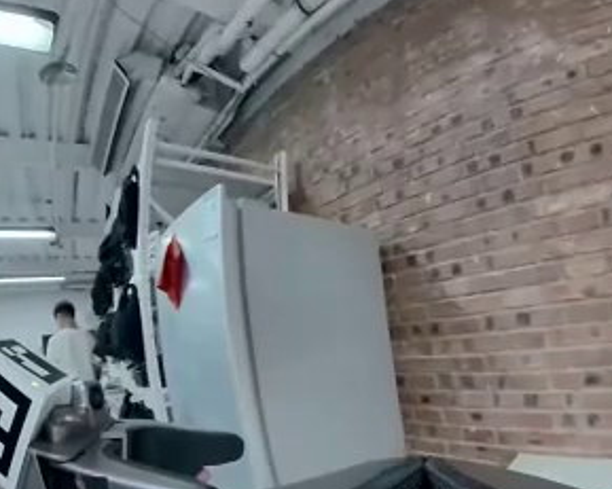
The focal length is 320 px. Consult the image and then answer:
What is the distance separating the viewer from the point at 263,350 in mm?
702

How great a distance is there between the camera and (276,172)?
1545mm

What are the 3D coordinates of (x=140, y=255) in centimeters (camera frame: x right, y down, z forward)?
(-55.5, 2.2, 112.8)

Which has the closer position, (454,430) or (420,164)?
(454,430)

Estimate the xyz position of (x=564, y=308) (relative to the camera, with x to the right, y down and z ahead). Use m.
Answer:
(0.627, 0.141, 0.605)

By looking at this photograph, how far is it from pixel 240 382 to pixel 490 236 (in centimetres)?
73.5

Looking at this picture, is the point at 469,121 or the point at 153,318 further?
the point at 153,318

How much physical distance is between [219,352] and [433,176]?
79.0cm

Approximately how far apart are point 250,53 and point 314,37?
0.313m

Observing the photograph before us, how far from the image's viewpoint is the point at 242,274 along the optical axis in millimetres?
722

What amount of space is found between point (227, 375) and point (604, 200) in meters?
0.958

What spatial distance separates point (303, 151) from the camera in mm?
1576

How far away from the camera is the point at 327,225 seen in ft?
3.037

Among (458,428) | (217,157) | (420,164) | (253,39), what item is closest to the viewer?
(458,428)

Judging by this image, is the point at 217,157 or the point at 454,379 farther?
the point at 217,157

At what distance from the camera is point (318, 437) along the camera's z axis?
720 mm

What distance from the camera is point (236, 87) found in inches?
69.72

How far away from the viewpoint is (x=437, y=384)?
89.2cm

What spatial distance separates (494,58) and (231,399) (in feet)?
3.827

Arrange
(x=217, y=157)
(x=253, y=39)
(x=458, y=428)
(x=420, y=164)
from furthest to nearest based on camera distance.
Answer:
(x=253, y=39)
(x=217, y=157)
(x=420, y=164)
(x=458, y=428)

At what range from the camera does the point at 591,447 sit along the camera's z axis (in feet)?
1.566

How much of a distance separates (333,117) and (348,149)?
8.05 inches

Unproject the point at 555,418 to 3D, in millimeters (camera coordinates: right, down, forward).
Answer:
(623, 451, 574)
